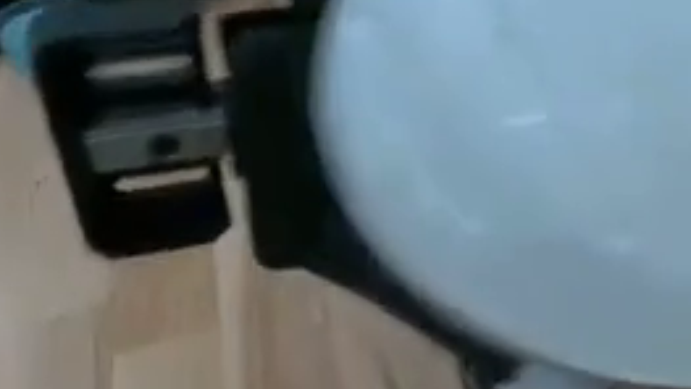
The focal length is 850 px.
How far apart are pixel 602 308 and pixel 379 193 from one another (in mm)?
31

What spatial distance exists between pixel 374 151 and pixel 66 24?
0.093 metres

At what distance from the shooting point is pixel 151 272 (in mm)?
392

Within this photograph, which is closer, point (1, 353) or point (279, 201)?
point (279, 201)

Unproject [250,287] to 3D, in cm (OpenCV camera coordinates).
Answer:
(-3.8, 3.9, 36.6)

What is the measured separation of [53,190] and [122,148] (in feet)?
0.967

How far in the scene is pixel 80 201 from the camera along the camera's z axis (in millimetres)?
194

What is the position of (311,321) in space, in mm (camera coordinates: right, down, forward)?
(-13, 50, 340)

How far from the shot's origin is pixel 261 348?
0.335 meters

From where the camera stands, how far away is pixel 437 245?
0.345ft

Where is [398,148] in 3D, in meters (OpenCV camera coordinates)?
(0.007, -0.006, 0.109)

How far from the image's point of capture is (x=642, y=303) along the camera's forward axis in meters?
0.099

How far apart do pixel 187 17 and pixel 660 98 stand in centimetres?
10.7

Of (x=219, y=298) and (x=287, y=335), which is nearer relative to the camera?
(x=287, y=335)

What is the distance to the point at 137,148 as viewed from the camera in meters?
0.191

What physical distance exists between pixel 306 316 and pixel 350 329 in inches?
0.84

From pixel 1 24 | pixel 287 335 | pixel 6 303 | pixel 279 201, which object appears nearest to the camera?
pixel 279 201

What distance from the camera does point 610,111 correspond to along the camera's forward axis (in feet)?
0.350

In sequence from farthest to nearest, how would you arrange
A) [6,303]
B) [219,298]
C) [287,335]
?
[6,303], [219,298], [287,335]

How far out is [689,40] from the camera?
0.109 meters

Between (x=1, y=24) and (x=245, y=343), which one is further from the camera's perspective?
(x=1, y=24)

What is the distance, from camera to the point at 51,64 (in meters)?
0.179

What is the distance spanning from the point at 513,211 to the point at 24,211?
1.298ft
